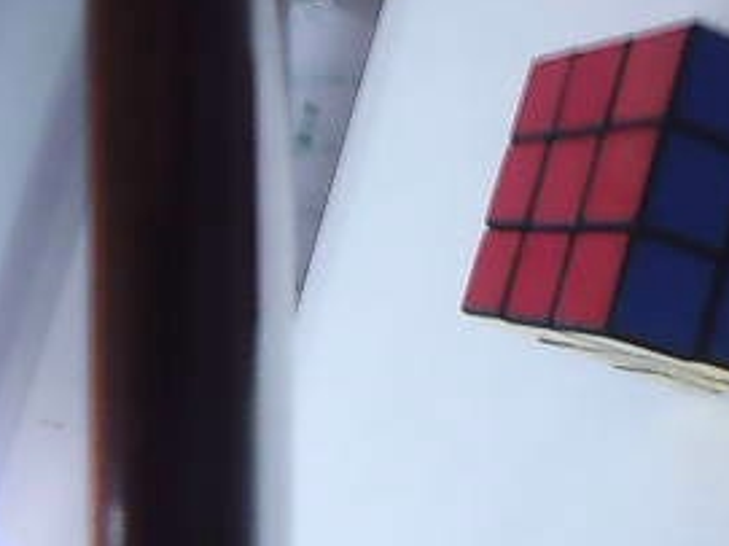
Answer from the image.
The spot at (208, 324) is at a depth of 72 millimeters.
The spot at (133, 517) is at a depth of 71 millimeters.
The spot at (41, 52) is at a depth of 719 millimeters.
